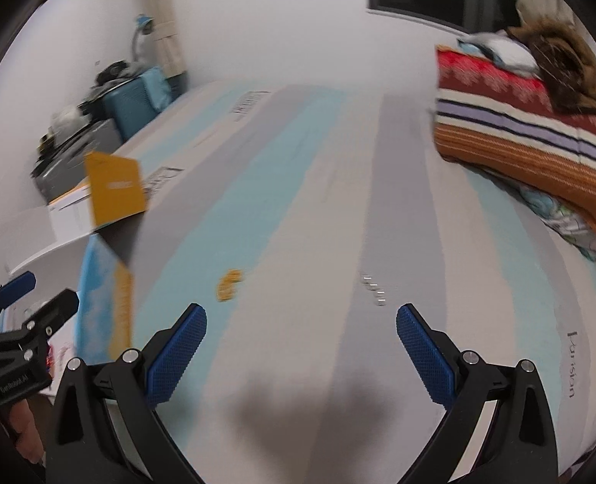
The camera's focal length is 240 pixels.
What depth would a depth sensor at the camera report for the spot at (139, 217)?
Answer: Estimated at 0.438m.
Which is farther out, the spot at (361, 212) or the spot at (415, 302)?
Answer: That's the spot at (361, 212).
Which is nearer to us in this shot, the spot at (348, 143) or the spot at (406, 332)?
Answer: The spot at (406, 332), it seems.
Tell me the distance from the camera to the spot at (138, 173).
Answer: Approximately 0.420m.
